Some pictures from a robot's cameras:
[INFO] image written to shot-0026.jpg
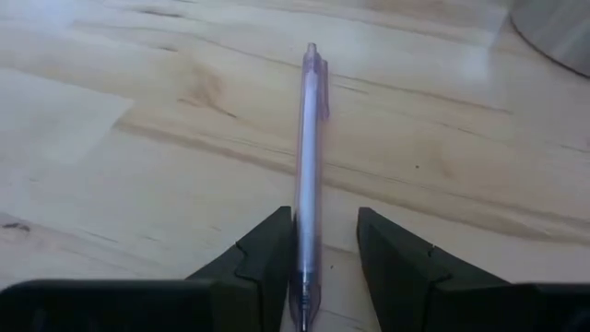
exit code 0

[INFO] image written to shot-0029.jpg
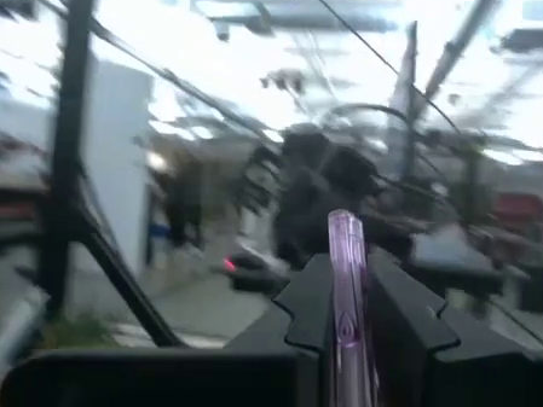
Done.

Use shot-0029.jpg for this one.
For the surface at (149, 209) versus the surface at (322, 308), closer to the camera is the surface at (322, 308).
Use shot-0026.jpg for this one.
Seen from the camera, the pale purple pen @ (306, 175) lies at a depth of 10.8 centimeters.
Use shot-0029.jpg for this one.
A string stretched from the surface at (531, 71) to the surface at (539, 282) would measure 215.1 centimeters.
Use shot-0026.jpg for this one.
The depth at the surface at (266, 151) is 11.4 centimeters.
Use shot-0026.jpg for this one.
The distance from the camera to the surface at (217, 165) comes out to 11.1 centimeters.
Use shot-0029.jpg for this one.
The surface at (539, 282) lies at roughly 383.0 centimeters from the camera.
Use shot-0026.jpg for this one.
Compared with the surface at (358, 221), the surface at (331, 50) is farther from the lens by 4.7 centimeters.
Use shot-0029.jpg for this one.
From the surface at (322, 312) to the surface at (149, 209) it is 465.5 centimeters.
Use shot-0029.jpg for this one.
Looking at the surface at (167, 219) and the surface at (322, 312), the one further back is the surface at (167, 219).
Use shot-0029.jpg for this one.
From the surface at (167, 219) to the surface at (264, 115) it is 160.2 centimeters.
